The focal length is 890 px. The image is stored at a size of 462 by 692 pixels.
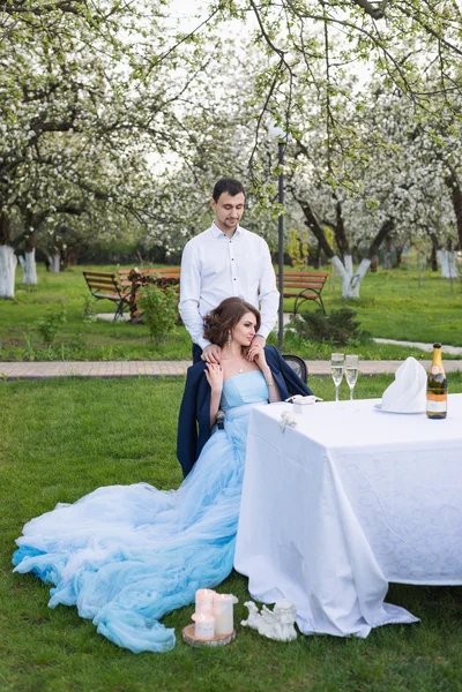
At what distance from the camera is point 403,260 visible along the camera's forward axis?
5616cm

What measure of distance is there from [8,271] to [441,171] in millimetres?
10085

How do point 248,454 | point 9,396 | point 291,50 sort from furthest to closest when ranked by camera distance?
point 9,396
point 291,50
point 248,454

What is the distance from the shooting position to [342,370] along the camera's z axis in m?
4.13

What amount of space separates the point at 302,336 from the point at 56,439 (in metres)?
6.04

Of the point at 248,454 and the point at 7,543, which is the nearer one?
the point at 248,454

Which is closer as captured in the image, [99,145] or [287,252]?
[99,145]

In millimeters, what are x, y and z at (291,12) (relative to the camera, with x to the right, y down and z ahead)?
(457, -2521, 6691)

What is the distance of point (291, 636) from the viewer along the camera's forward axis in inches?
137

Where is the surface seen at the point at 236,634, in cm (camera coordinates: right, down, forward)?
(2, 118, 361)

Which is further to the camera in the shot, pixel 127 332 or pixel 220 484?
pixel 127 332

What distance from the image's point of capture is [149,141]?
14.4m

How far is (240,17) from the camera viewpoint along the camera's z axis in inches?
281

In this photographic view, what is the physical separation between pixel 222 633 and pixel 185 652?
0.18m

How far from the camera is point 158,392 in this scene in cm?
899

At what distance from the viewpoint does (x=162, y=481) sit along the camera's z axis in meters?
6.13

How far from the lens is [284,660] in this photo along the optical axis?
3.34 metres

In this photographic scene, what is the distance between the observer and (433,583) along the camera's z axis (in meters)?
3.51

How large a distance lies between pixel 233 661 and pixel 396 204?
1807 cm

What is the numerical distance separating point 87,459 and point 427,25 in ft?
13.2

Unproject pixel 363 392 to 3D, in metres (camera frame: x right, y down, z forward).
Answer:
(1.32, 0.47, 8.86)

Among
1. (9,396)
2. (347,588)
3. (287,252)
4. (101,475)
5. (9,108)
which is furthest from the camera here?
(287,252)

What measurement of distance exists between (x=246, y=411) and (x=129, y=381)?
5075mm
